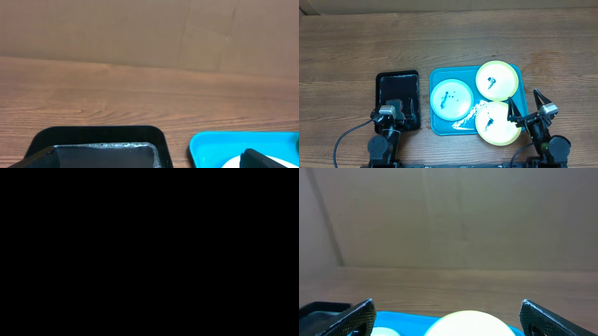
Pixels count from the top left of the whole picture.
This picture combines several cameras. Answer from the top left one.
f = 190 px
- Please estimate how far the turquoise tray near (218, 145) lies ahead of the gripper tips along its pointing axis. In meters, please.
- About 0.192 m.
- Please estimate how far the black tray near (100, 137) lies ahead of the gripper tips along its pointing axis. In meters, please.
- About 0.169 m.
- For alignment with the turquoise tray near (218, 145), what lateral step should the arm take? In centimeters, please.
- Right: 12.4 cm.
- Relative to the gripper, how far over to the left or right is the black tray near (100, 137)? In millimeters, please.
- Left: 80 mm.
